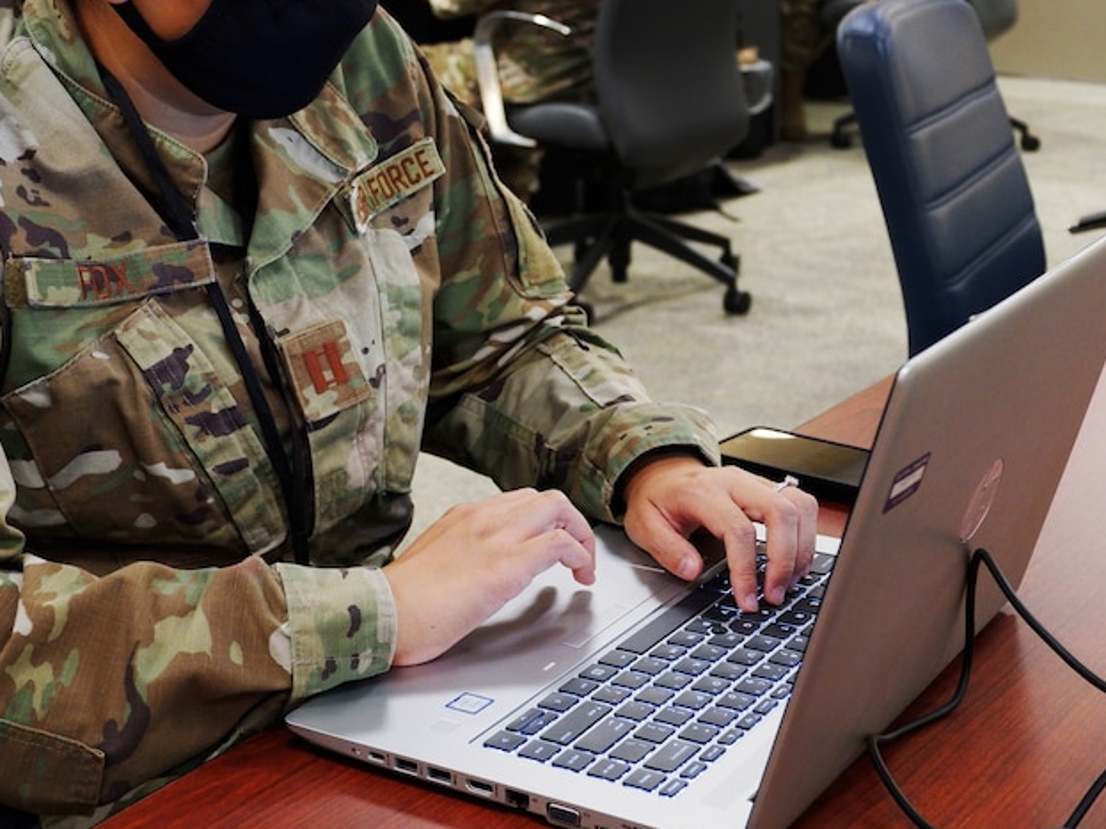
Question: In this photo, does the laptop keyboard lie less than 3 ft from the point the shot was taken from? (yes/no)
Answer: no

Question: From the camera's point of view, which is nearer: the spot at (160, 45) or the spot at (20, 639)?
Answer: Depth-wise, of the spot at (160, 45) and the spot at (20, 639), the nearer is the spot at (20, 639).

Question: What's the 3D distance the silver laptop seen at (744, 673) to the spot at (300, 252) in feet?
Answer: A string stretched from the silver laptop seen at (744, 673) to the spot at (300, 252) would measure 1.2 ft.

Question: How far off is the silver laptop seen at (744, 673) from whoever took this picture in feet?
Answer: From the viewpoint of this photo, the silver laptop seen at (744, 673) is 4.0 ft away.

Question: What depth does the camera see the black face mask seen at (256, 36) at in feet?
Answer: The camera sees the black face mask seen at (256, 36) at a depth of 4.5 ft.

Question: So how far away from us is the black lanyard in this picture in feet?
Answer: From the lens, the black lanyard is about 4.5 ft away.

